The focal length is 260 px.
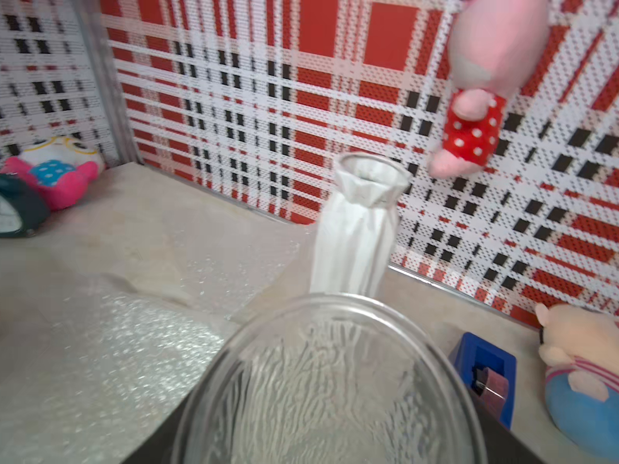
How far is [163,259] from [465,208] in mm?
526

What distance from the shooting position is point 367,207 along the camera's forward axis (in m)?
0.219

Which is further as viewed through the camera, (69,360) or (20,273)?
(20,273)

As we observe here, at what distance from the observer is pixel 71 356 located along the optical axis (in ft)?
1.069

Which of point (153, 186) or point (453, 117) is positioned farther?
point (153, 186)

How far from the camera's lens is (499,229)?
416 mm

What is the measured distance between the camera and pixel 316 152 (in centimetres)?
51.6

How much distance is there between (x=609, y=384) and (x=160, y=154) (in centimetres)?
93.0

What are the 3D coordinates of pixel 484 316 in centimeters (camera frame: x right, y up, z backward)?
(30.1, -13.5, -42.9)

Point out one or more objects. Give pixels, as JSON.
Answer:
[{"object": "clear glass vase", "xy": [334, 382]}]

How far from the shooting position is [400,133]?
427 mm

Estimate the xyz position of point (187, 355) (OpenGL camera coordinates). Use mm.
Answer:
(-151, -145, -337)

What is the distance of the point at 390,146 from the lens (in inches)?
17.54

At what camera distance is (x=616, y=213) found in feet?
1.091

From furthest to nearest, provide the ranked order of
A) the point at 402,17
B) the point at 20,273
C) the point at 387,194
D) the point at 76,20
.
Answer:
the point at 76,20
the point at 20,273
the point at 402,17
the point at 387,194

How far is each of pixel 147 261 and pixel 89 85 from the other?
1.550 ft

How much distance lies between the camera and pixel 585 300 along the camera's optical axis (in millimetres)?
397

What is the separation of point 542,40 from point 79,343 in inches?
23.97
